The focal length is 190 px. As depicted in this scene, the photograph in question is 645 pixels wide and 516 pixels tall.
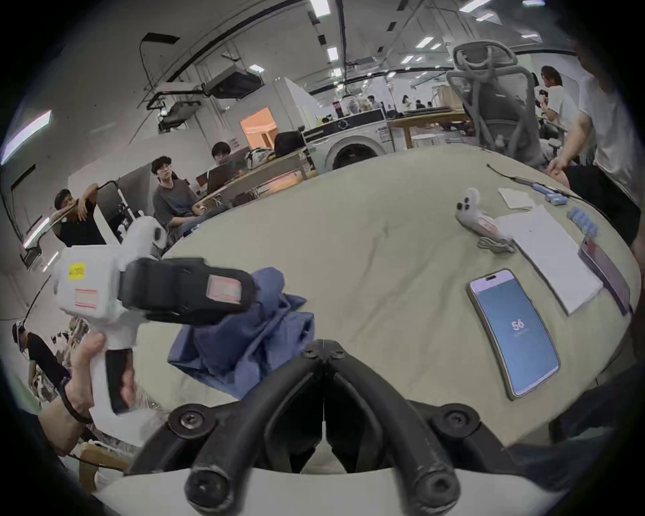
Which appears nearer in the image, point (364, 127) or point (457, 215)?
point (457, 215)

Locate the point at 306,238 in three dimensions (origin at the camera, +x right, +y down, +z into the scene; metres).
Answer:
(-0.037, -0.045, 0.437)

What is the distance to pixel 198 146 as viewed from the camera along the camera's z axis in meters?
4.446

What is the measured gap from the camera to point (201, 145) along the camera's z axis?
14.919ft

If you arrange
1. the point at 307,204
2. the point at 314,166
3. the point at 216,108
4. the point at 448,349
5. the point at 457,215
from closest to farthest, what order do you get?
the point at 448,349 < the point at 457,215 < the point at 307,204 < the point at 314,166 < the point at 216,108

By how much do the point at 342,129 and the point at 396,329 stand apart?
1317mm

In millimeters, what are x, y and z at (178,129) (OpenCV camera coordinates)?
(-4329, -3886, 3788)

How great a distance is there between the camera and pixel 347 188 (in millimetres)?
636

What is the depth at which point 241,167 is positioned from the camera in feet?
4.732

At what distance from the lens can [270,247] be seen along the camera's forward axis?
468 mm

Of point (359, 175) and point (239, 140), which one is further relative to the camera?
point (239, 140)

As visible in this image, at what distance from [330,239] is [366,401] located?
1.148ft

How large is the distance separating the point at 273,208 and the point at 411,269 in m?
0.663

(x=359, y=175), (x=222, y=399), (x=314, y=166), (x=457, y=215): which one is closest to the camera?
(x=222, y=399)

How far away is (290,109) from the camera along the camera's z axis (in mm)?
4678

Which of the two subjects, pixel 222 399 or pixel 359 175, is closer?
pixel 222 399

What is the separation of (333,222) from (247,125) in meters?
6.616

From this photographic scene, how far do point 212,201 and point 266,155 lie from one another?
58.7cm

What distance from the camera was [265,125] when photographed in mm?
4964

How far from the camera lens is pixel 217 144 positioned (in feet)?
5.364

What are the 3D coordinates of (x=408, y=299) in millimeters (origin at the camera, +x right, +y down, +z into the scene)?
(106, 51, 216)

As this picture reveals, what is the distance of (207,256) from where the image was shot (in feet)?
2.022

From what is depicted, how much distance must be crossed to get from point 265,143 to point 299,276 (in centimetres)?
650.8
